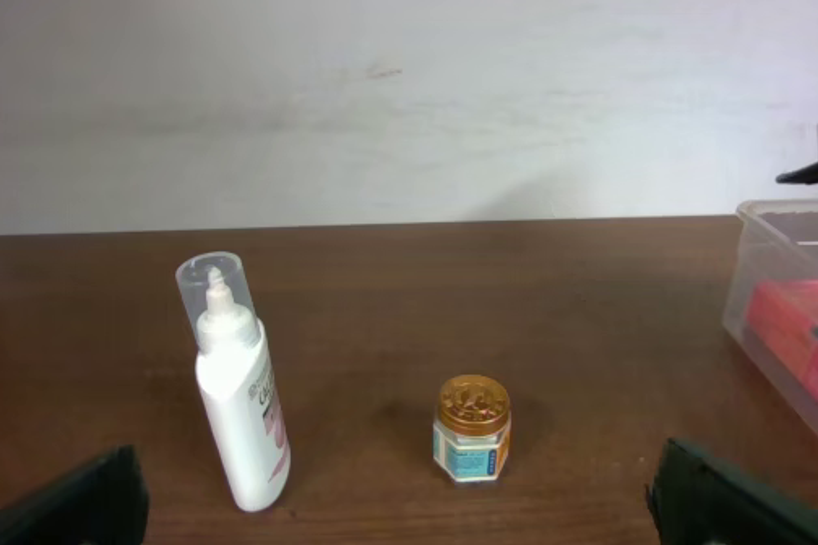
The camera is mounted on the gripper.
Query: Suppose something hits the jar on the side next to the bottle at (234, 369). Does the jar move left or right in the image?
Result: right
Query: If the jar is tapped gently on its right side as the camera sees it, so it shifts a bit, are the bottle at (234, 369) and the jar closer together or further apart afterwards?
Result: closer together
